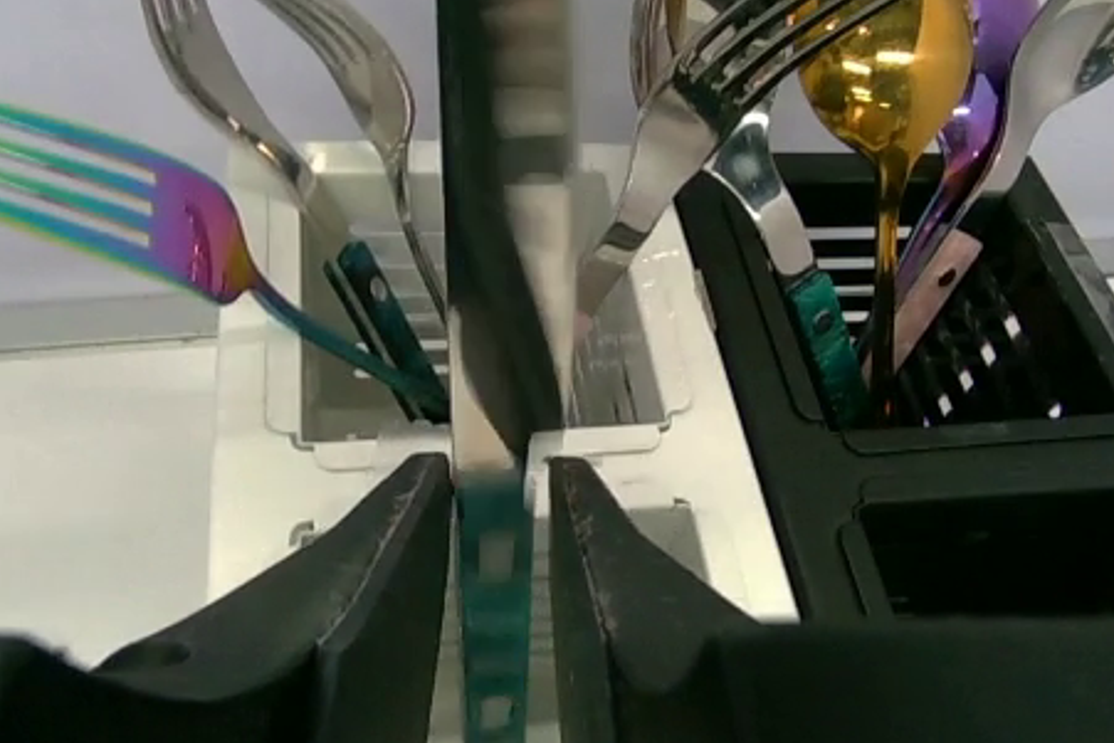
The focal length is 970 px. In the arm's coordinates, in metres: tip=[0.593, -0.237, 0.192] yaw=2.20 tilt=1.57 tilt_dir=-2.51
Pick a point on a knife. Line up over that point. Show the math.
Knife: at (507, 151)
Going straight down, the gripper lands at: (498, 475)
Offset right in the picture ≈ -0.006 m
Offset up in the picture ≈ 0.008 m
Picture right, in the arm's axes = (cos(yaw), sin(yaw)) = (cos(2.20), sin(2.20)) = (-0.589, 0.808)
Picture up, in the arm's axes = (-sin(yaw), cos(yaw)) = (-0.808, -0.589)
Move = offset right × picture right + offset up × picture up = -0.006 × (-0.589, 0.808) + 0.008 × (-0.808, -0.589) = (-0.003, -0.010) m
Goal = tip + move = (0.593, -0.237) + (-0.003, -0.010) = (0.590, -0.247) m
Distance to move = √((-0.003)² + (-0.010)²) = 0.010 m
Lined up already (within 0.02 m)? 0.010 < 0.02, so yes
